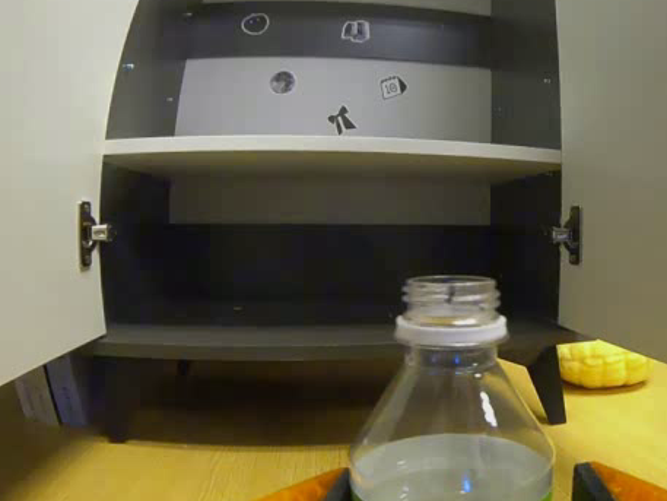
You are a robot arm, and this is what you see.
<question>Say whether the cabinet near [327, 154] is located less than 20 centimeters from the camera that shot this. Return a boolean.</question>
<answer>false</answer>
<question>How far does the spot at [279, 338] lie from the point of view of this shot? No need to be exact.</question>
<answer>About 45 centimeters from the camera.</answer>
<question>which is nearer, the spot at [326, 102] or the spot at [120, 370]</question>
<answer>It looks like the spot at [120, 370] is nearer.</answer>
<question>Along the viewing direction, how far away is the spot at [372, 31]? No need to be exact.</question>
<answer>The camera is 69 centimeters from the spot at [372, 31].</answer>
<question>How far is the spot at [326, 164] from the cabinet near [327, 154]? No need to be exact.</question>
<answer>8 centimeters or so.</answer>
